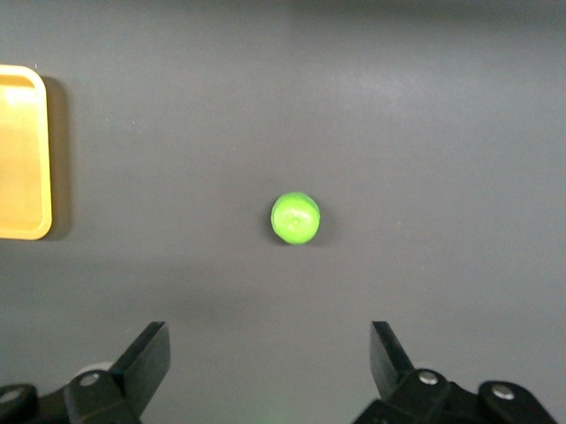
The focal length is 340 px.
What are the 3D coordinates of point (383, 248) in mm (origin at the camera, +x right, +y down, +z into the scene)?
(161, 58, 562)

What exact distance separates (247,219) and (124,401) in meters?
0.470

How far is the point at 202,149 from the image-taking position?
0.545 metres

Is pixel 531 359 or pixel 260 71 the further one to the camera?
pixel 531 359

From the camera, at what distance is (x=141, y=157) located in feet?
1.802

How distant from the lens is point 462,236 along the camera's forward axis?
1.825 feet

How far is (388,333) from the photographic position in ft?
0.446

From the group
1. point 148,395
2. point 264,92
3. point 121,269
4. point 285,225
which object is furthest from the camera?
point 121,269

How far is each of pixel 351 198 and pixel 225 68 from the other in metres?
0.283

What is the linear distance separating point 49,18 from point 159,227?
1.188 feet

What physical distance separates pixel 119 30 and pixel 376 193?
473 millimetres

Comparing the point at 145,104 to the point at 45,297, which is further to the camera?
the point at 45,297

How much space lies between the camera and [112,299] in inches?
23.01

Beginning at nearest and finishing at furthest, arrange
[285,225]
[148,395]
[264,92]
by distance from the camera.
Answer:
[148,395], [285,225], [264,92]

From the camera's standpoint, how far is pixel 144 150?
54.7cm

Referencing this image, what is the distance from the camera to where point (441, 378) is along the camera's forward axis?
0.104 m

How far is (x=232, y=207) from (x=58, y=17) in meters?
0.394

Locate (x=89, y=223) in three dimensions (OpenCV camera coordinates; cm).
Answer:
(-32.6, 1.6, 56.6)

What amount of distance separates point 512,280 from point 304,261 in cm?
34.8

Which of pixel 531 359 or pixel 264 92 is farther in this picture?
pixel 531 359

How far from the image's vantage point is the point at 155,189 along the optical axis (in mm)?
556

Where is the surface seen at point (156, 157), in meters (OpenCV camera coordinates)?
(-0.208, -0.090, 0.549)

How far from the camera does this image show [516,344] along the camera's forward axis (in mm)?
582
